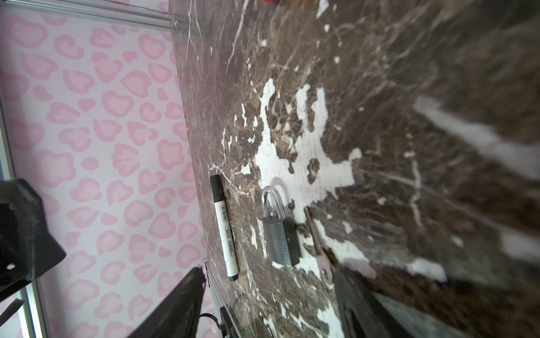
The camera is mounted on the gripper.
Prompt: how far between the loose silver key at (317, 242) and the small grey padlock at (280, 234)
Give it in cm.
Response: Straight line: 2.5 centimeters.

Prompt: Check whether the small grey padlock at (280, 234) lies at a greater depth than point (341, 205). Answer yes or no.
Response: yes

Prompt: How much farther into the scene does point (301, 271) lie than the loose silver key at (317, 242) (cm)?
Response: I'd say 2.0 centimeters.

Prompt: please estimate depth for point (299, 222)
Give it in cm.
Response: 12.3 centimeters or so.

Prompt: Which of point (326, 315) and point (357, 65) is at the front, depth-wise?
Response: Point (357, 65) is closest.

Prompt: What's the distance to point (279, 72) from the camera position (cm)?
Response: 11.7 centimeters or so.

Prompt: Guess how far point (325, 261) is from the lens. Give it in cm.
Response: 10.6 centimeters from the camera.

